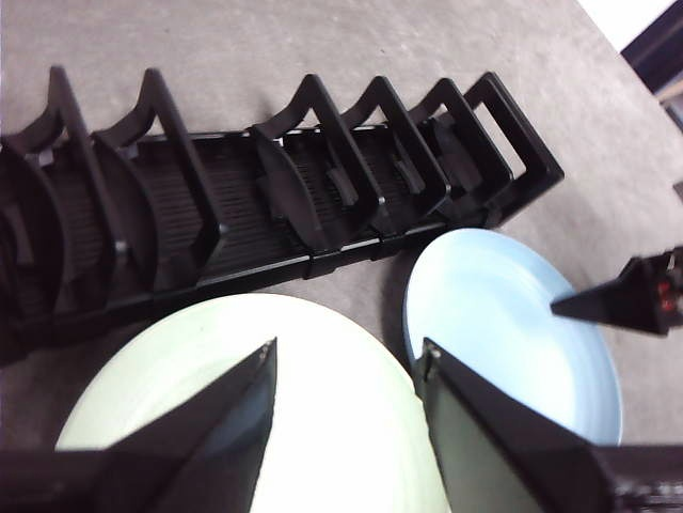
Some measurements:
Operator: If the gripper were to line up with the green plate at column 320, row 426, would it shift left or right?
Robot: Left
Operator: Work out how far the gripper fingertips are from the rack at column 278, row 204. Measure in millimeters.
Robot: 227 millimetres
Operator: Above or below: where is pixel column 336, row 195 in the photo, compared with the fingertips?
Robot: Above
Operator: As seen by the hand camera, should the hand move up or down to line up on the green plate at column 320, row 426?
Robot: Down
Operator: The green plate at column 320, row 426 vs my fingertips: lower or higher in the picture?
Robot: Lower
